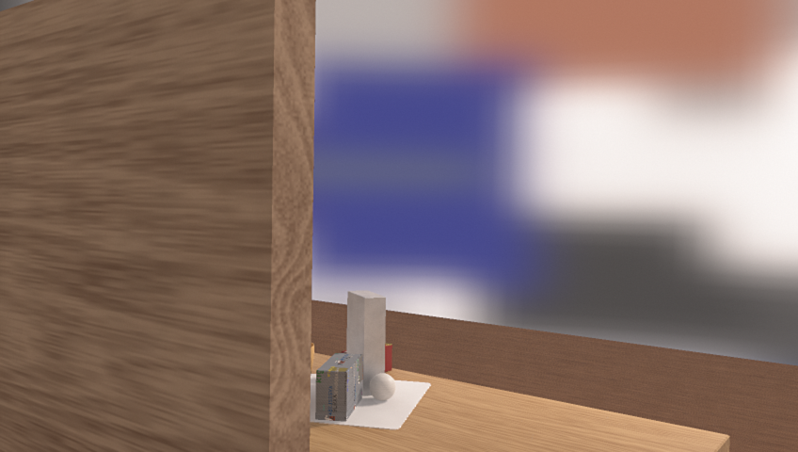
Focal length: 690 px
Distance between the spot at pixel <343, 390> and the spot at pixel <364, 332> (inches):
5.4
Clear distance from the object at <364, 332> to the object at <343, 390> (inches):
0.5
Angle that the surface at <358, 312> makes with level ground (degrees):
90
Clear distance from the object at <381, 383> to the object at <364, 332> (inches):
0.3
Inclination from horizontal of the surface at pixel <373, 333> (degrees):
90
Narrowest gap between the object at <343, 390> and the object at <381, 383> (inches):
0.4
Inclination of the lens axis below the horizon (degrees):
2
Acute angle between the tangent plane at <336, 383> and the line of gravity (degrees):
0
